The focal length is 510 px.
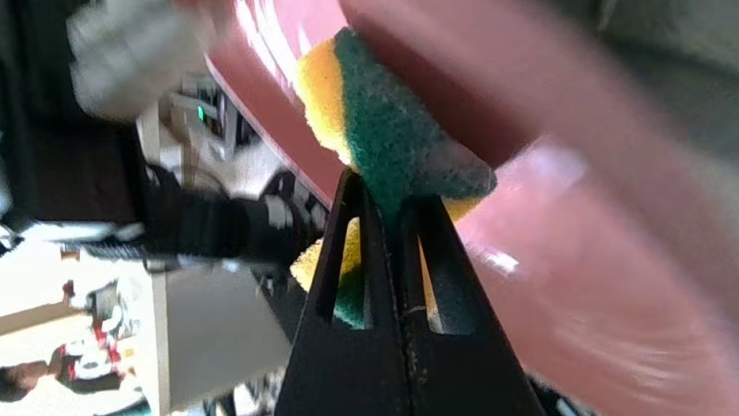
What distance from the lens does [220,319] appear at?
190.2 cm

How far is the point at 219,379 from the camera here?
1730 mm

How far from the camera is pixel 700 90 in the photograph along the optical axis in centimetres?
45.5

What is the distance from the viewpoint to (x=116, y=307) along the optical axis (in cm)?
168.0

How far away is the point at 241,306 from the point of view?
6.511 feet

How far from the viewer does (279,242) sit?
58.4 cm

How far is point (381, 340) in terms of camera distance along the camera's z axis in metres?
0.091

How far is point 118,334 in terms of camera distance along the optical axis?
1.645m
